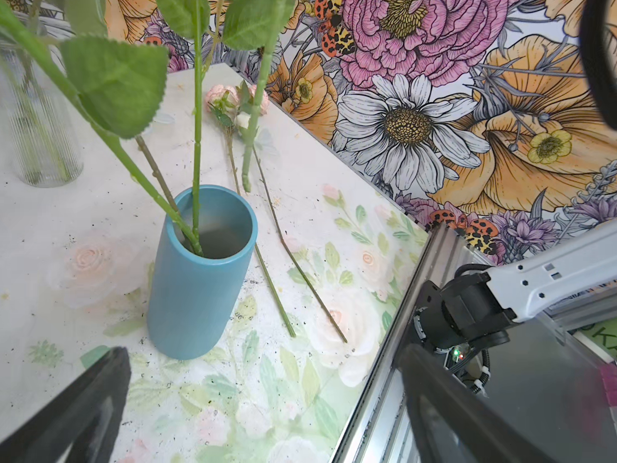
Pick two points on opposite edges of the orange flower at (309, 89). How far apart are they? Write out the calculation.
Real size: about 22.0 cm
Opposite edges: (279, 63), (337, 113)
Size in the image = sqrt((337 - 279)^2 + (113 - 63)^2) = 77 px
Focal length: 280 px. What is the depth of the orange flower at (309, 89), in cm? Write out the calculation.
Distance = focal length * real size / size in the image = 280 * 22.0 / 77 = 80.0 cm
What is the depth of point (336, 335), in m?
0.43
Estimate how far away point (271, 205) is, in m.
0.55
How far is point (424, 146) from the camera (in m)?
0.66
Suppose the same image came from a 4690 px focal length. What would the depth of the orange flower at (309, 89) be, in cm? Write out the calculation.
Distance = focal length * real size / size in the image = 4690 * 22.0 / 77 = 1340.0 cm
